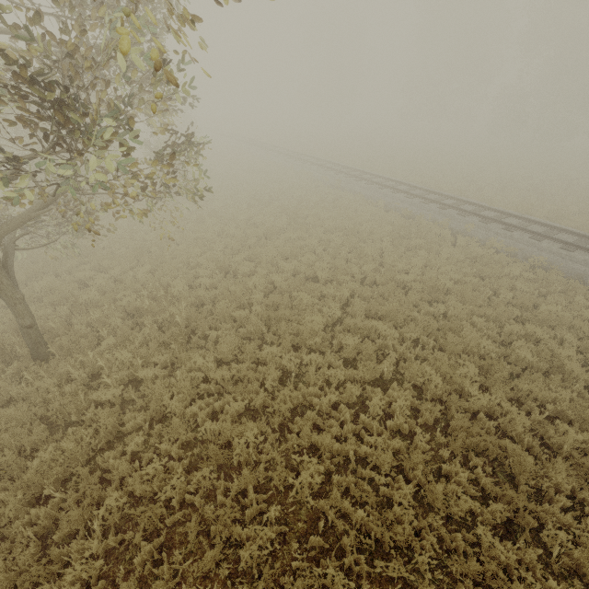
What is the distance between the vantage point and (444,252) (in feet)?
43.3

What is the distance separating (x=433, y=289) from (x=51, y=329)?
41.5 ft

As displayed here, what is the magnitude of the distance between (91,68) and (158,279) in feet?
26.7

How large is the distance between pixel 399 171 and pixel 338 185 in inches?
321

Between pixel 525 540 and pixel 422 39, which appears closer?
pixel 525 540

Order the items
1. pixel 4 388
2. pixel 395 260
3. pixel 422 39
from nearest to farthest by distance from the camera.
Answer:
1. pixel 4 388
2. pixel 395 260
3. pixel 422 39

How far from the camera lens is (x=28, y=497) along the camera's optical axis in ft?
17.0

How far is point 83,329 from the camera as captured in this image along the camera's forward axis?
8.88m

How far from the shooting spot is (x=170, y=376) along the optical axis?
7762mm

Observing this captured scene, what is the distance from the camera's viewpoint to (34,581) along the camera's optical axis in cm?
428

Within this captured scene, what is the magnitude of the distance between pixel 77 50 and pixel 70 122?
3.08ft

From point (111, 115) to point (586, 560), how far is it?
30.4 feet

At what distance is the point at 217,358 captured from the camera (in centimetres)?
823

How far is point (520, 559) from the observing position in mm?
4660

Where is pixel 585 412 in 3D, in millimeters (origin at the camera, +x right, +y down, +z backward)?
(6282, 2551, -6352)

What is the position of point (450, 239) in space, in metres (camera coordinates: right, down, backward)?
(7.61, -2.67, -14.36)

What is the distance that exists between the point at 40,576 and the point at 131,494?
4.69 feet

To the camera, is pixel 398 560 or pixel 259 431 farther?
pixel 259 431

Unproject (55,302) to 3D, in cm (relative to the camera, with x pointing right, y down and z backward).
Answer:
(-803, 26, -990)

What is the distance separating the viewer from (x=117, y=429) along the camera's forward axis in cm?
653

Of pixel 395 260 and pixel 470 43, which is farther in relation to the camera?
pixel 470 43

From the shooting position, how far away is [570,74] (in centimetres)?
3027

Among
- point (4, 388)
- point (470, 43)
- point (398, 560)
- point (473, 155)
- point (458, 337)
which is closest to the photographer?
point (398, 560)
